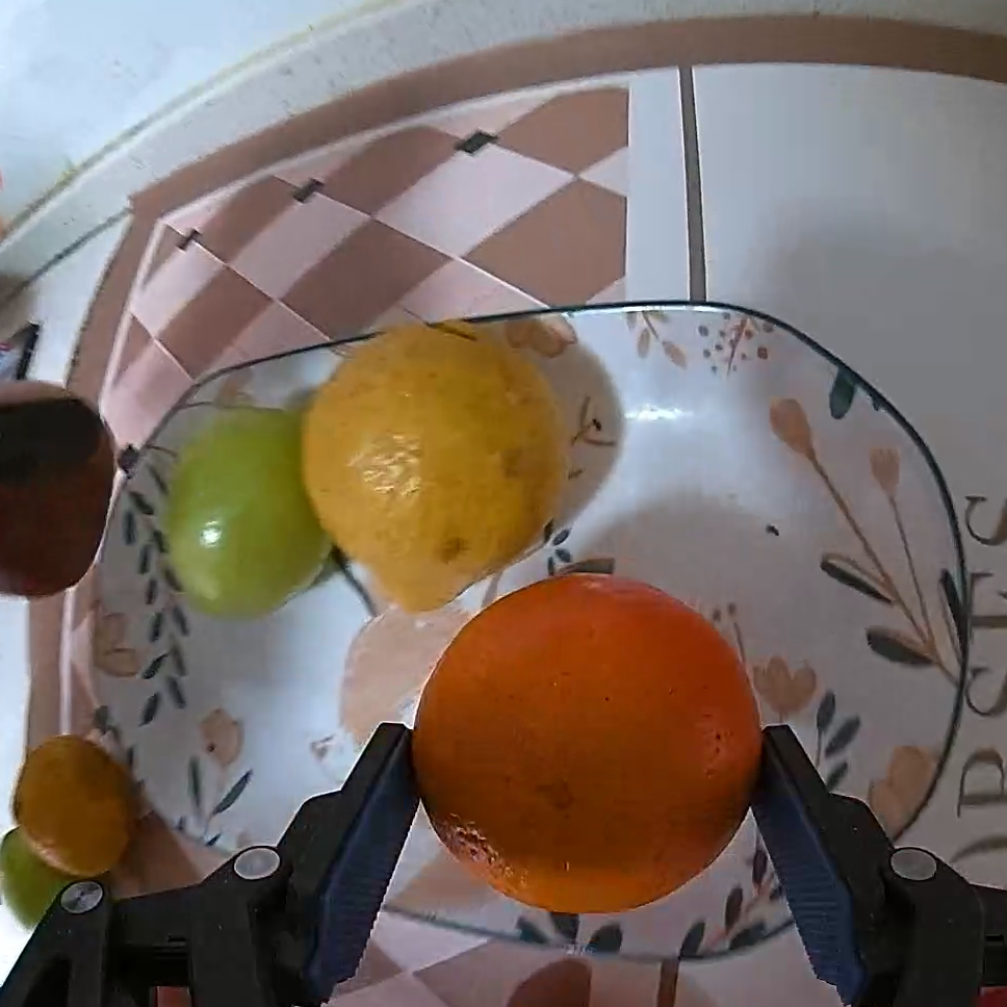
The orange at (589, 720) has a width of 2.3 inches.
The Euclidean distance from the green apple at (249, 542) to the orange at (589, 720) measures 4.0 inches.
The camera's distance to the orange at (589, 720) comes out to 3.8 inches.
